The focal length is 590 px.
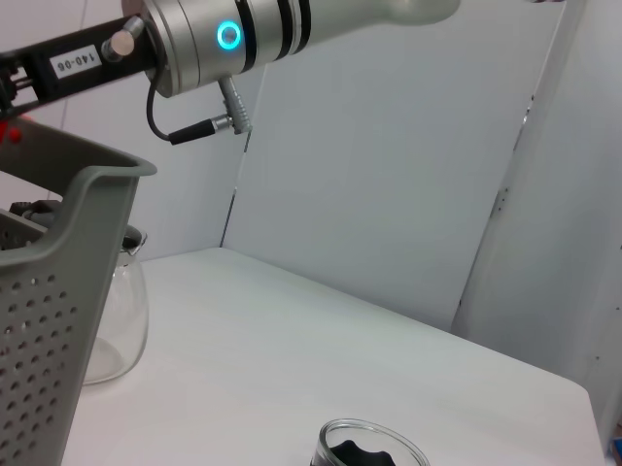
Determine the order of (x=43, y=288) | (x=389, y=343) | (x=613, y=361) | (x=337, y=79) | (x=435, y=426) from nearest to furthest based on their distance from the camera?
(x=43, y=288) < (x=435, y=426) < (x=389, y=343) < (x=337, y=79) < (x=613, y=361)

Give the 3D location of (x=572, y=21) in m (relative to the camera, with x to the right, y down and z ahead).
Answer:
(0.385, -0.310, 0.858)

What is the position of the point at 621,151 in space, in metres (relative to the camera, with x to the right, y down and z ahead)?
(0.462, -0.125, 0.873)

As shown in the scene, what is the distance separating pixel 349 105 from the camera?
0.933 meters

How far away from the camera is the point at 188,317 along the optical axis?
0.665 meters

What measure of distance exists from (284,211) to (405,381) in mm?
404

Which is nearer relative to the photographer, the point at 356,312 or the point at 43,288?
the point at 43,288

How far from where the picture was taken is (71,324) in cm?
30.0

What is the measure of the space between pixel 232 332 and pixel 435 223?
39.9 cm

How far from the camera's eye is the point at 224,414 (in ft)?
1.594

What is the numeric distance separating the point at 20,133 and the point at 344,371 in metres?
0.401

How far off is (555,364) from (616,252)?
19.2cm

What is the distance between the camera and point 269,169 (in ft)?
3.212

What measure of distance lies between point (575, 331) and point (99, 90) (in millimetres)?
749

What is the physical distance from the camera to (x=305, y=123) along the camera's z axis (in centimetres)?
95.5

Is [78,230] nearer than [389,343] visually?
Yes

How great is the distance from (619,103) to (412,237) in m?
0.353

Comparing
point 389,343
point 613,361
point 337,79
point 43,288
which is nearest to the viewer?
point 43,288

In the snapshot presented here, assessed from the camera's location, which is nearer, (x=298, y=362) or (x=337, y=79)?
(x=298, y=362)

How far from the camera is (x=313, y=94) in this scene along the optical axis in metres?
0.948

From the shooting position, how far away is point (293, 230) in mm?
976

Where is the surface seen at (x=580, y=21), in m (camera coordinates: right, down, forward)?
(0.397, -0.311, 0.861)

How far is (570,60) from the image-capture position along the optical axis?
2.859 feet
